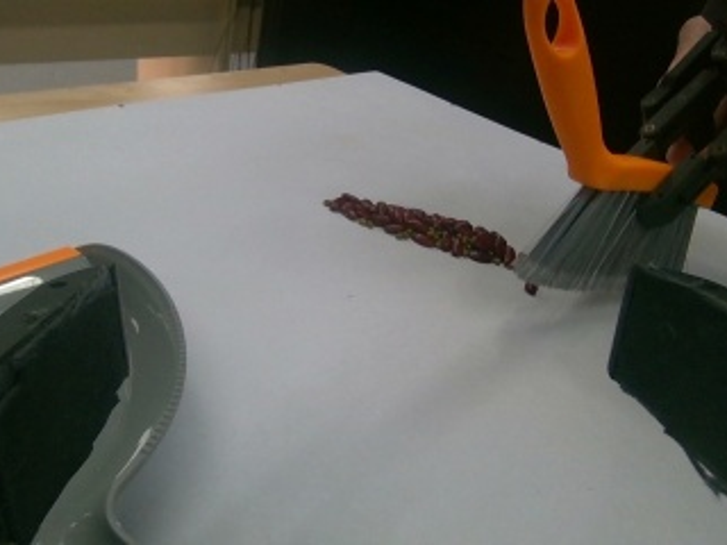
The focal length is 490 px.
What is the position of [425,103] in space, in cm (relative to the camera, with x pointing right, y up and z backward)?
(7.7, 21.3, -63.1)

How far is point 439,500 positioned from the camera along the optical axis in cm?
19.3

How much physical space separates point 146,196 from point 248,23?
1643 mm

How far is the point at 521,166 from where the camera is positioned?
52.3 centimetres

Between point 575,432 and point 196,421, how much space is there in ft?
0.57

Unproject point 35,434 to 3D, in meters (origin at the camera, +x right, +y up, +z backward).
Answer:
(-0.043, -0.021, -0.060)

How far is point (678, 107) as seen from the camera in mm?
300

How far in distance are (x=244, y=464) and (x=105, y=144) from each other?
28.0 cm

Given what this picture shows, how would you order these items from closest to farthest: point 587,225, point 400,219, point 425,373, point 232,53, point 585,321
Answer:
point 425,373 < point 587,225 < point 585,321 < point 400,219 < point 232,53

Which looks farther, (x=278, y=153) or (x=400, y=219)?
(x=278, y=153)

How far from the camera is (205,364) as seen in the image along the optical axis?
0.703 feet

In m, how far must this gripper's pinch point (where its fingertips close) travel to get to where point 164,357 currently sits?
0.10

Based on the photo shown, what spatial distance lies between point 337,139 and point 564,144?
0.25 m

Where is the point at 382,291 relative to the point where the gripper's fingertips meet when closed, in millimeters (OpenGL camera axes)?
(12, -9, -179)

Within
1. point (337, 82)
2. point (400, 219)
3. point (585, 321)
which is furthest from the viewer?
point (337, 82)

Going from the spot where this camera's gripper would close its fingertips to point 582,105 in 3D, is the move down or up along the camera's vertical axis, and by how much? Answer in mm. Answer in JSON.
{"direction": "up", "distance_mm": 79}

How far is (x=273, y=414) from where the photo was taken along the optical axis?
8.01 inches

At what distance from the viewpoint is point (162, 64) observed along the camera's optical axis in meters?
1.62

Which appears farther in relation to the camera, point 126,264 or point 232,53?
point 232,53

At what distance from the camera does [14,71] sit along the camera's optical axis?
1.29 metres

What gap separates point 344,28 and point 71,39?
0.81 metres

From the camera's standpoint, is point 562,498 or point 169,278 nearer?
point 562,498

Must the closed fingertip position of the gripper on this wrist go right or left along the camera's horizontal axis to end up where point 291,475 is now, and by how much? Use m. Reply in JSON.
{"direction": "left", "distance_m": 0.026}

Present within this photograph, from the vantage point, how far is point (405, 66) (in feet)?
3.77

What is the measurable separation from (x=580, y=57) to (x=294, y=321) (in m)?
0.18

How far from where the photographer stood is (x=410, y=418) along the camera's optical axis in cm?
22.2

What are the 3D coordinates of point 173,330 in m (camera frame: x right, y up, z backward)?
(-0.074, -0.023, -0.185)
